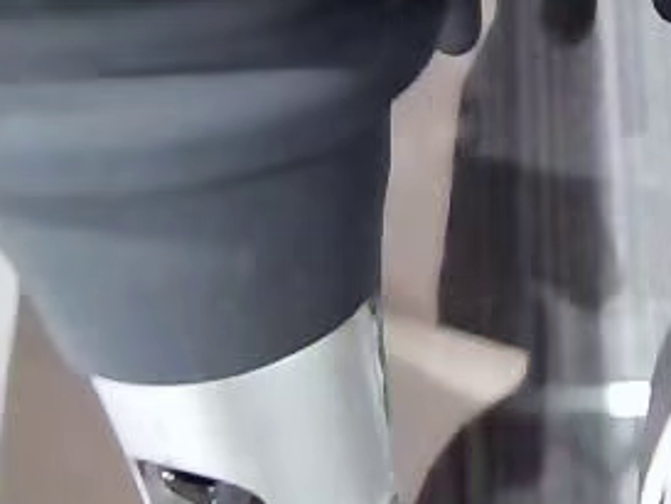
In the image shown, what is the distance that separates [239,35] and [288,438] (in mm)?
40

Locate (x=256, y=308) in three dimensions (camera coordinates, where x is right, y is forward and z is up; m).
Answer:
(-0.006, 0.066, -0.005)

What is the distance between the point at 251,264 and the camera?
64mm

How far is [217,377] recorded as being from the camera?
70 millimetres

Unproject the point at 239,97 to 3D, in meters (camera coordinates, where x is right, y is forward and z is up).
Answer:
(-0.007, 0.055, 0.011)

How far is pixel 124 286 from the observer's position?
0.065 meters

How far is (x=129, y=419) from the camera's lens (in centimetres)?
7.6

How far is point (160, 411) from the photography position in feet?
0.241

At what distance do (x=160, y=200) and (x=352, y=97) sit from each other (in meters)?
0.016

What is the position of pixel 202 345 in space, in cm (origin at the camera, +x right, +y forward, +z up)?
(-1.1, 6.8, -0.8)

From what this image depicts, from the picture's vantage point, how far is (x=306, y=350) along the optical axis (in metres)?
0.071

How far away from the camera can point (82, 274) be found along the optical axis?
0.066 metres

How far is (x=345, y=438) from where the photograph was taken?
7.8cm

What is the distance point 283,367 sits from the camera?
0.071 m
